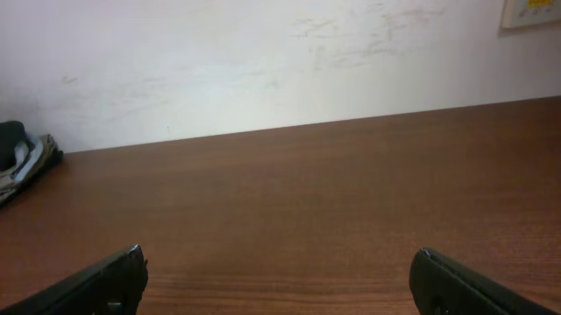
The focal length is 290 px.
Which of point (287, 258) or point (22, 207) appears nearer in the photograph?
point (287, 258)

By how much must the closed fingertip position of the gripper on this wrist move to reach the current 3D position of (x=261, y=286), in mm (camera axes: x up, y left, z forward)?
(-97, 16, 191)

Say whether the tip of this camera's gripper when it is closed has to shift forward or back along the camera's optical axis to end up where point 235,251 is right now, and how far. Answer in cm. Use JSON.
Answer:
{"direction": "forward", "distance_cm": 23.8}

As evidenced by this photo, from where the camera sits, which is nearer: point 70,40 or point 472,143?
point 472,143

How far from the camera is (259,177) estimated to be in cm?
46.7

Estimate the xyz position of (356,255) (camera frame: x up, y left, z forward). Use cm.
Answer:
(-10.5, -8.3, 29.9)

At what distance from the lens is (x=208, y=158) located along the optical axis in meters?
0.56

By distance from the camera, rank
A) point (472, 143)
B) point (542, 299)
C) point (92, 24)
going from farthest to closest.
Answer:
1. point (92, 24)
2. point (472, 143)
3. point (542, 299)

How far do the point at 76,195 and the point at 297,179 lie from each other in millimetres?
408

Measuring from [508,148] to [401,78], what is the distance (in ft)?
0.73

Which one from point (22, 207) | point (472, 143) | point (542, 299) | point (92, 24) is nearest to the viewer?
point (542, 299)

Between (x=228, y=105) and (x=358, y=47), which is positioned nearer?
(x=358, y=47)

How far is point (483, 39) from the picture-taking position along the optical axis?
51.3cm

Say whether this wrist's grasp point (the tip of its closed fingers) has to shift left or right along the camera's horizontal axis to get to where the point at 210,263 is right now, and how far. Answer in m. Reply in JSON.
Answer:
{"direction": "left", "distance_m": 0.076}

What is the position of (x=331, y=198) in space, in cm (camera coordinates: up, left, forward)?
(-5.7, -7.3, 38.8)

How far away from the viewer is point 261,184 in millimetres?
447

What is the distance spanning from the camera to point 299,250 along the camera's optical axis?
0.32 meters

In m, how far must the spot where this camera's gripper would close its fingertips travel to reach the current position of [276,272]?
0.22

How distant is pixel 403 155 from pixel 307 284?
0.28 m

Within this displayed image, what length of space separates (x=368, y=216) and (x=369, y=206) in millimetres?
19

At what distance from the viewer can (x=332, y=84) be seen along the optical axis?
0.58 m

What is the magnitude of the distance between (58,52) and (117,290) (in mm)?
717

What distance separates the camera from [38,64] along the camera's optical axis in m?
0.61

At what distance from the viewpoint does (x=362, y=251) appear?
0.30m

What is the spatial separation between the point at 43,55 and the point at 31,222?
368 millimetres

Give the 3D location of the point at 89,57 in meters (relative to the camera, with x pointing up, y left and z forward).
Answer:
(0.210, 0.398, 0.596)

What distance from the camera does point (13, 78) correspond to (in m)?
0.64
